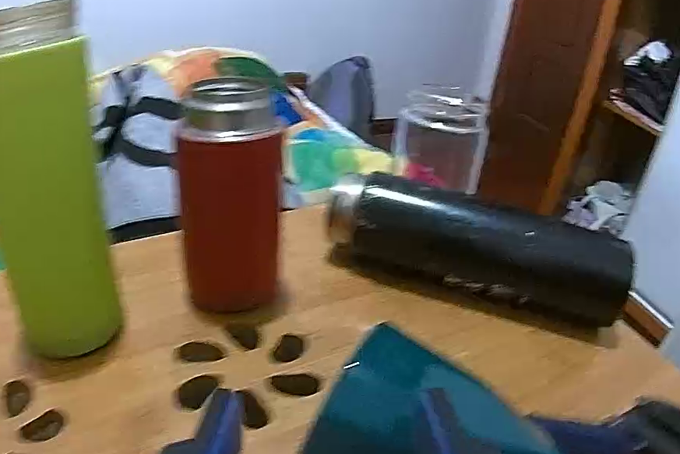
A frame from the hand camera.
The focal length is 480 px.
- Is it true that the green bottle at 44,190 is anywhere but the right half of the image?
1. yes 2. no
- 1.
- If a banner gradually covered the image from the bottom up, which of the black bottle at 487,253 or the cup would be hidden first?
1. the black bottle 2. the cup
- 2.
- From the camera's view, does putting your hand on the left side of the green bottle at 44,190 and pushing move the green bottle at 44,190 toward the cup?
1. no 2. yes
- 2.
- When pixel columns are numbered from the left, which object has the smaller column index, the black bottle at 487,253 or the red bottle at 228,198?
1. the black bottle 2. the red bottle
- 2.
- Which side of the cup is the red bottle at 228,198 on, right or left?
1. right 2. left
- 2.
